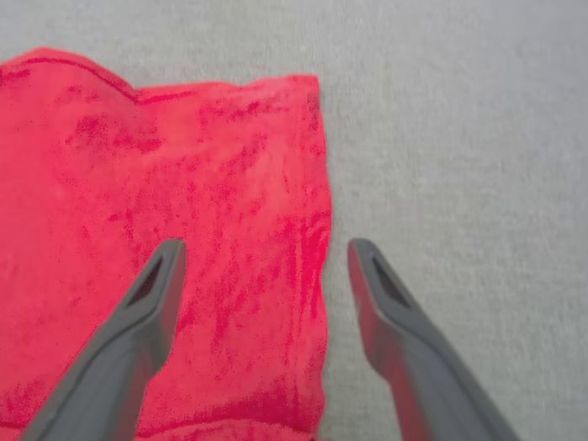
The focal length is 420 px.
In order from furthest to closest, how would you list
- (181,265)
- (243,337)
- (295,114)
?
(295,114), (243,337), (181,265)

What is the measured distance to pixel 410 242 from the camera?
210 millimetres

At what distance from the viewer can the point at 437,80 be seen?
0.268m

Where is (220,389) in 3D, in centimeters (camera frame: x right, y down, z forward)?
(-3.0, 6.9, 16.4)

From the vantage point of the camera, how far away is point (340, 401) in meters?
0.175

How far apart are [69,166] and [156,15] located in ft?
0.482

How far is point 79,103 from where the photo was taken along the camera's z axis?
0.211 metres

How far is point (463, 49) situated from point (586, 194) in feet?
0.404

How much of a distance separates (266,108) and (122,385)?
0.195 meters

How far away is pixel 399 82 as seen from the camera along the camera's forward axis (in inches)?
10.44

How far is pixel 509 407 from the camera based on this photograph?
18.0cm

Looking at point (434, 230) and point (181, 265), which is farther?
point (434, 230)

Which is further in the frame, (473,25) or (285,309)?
(473,25)

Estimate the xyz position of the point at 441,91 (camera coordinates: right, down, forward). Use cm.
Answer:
(9.0, -8.0, 26.4)

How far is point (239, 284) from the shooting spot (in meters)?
0.188

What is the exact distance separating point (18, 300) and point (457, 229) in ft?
0.704

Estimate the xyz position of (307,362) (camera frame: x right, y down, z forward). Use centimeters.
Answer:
(0.5, 6.0, 17.4)

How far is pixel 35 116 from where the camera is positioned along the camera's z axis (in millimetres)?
223

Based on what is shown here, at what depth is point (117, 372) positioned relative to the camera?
2.70 inches

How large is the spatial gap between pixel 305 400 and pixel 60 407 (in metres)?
0.120

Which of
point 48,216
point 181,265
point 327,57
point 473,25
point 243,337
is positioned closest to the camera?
point 181,265

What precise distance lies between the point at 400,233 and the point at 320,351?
73mm

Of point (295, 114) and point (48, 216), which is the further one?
point (295, 114)
